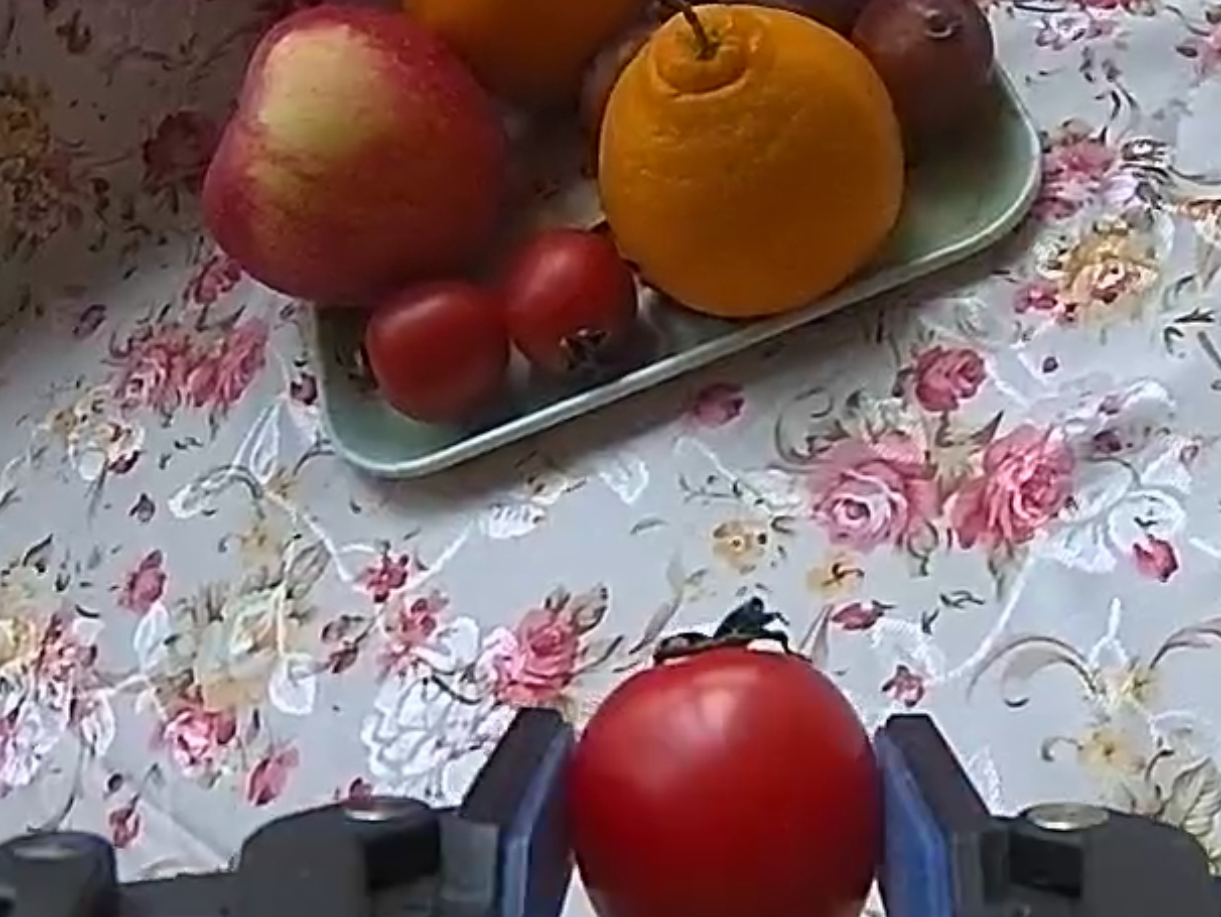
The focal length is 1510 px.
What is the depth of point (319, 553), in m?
0.354
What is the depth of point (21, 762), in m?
0.344
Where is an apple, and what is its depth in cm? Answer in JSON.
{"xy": [351, 182], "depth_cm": 33.4}
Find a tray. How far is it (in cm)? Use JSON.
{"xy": [978, 182], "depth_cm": 34.9}
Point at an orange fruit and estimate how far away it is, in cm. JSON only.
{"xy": [754, 154], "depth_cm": 30.7}
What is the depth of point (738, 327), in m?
0.352
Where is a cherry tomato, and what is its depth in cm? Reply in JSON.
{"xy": [720, 782], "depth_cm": 12.0}
